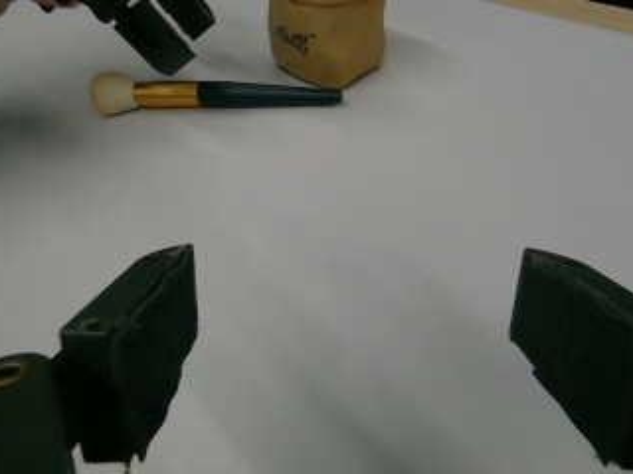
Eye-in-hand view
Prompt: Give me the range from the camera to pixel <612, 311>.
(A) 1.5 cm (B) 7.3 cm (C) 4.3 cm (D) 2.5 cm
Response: B

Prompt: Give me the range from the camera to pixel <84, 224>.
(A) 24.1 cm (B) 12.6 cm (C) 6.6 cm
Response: A

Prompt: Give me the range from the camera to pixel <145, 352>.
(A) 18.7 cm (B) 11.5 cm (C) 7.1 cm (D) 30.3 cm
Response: C

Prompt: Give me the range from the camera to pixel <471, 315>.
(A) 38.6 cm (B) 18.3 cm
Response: B

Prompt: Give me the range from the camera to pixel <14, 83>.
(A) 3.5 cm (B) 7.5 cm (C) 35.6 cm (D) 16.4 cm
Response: C

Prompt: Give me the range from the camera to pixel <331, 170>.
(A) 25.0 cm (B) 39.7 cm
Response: A

